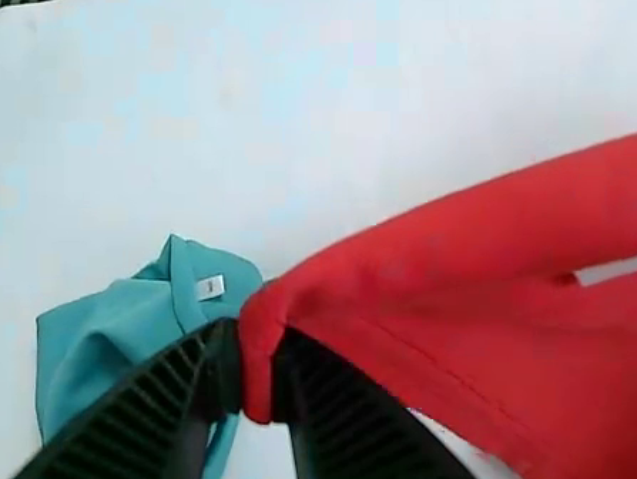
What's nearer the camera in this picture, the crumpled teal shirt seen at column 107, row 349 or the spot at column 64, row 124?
Looks like the crumpled teal shirt seen at column 107, row 349.
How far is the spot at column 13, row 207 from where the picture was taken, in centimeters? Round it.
The camera is 51 cm from the spot at column 13, row 207.
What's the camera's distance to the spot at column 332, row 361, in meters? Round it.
Roughly 0.12 m.
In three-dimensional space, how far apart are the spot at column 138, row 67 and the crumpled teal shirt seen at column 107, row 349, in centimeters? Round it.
Around 28 cm, point to point.
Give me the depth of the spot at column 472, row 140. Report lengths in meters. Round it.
It's about 0.39 m away.
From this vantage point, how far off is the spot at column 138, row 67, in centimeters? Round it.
Somewhere near 53 cm.
